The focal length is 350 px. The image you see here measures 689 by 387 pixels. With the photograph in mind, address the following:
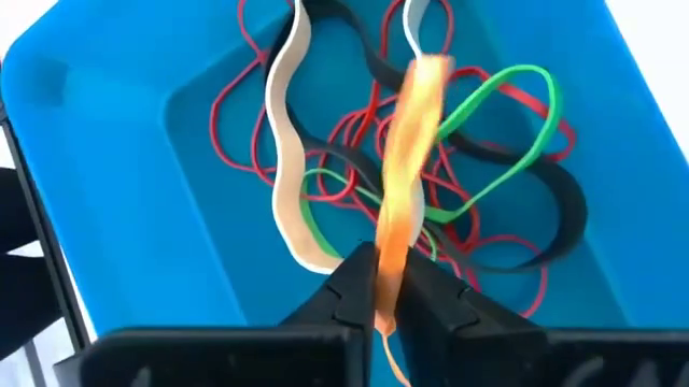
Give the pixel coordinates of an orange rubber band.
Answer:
(407,161)

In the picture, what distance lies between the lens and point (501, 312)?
0.205ft

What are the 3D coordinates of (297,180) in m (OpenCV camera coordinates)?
(-0.020, -0.007, 0.147)

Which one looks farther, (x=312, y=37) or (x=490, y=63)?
(x=312, y=37)

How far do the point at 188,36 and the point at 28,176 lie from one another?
17.2 centimetres

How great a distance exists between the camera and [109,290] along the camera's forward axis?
136 mm

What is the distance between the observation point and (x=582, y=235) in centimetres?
12.3

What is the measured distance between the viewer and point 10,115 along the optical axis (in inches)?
5.20

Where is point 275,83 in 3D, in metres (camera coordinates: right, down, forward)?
(-0.028, -0.045, 0.139)

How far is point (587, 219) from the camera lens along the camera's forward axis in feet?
0.404

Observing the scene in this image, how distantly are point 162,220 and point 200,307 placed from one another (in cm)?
4.7

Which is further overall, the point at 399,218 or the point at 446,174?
the point at 446,174

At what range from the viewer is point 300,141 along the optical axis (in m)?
0.150

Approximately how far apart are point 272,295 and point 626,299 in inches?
6.04

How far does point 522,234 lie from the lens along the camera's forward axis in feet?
0.460

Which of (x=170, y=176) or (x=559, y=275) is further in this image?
(x=170, y=176)

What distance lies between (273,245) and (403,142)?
110 mm

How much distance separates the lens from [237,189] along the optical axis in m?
0.182
